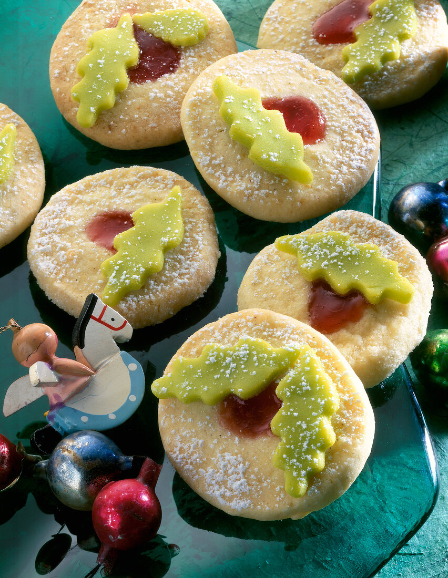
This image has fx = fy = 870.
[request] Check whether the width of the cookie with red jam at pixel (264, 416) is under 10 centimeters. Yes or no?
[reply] yes
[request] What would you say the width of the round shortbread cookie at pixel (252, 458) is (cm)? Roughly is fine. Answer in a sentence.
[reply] The round shortbread cookie at pixel (252, 458) has a width of 6 centimeters.
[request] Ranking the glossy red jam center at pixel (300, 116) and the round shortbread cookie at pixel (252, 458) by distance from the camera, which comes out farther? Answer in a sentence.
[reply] Out of the glossy red jam center at pixel (300, 116) and the round shortbread cookie at pixel (252, 458), the one further from the camera is the glossy red jam center.
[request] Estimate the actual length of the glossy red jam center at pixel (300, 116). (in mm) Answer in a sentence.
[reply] The length of the glossy red jam center at pixel (300, 116) is about 25 millimeters.
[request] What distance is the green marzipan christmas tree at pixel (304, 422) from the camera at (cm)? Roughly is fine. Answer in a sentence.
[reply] From where the picture was taken, the green marzipan christmas tree at pixel (304, 422) is about 24 centimeters away.
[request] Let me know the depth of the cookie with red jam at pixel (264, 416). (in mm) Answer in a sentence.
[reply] The camera sees the cookie with red jam at pixel (264, 416) at a depth of 253 millimeters.
